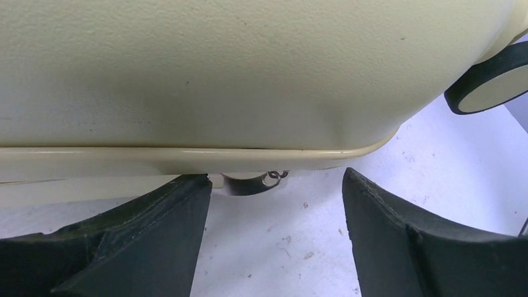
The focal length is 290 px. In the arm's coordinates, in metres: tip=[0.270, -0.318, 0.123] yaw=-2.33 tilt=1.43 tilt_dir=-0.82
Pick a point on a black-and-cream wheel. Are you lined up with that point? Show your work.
Black-and-cream wheel: pixel (506, 75)
Where the gripper would land if lowered straight down: (272, 172)
Offset right in the picture: about 0.096 m
Offset up in the picture: about 0.043 m
Picture right, in the arm's axes = (cos(yaw), sin(yaw)) = (cos(-2.33), sin(-2.33)) = (-0.688, -0.725)
Picture up, in the arm's axes = (-sin(yaw), cos(yaw)) = (0.725, -0.688)
Move = offset right * picture right + offset up * picture up = 0.096 * (-0.688, -0.725) + 0.043 * (0.725, -0.688) = (-0.035, -0.099) m
Goal = tip + move = (0.270, -0.318) + (-0.035, -0.099) = (0.235, -0.417) m
Length of the move = sqrt((-0.035)^2 + (-0.099)^2) = 0.105 m
Lined up (within 0.02 m)? 0.105 >= 0.02, so no
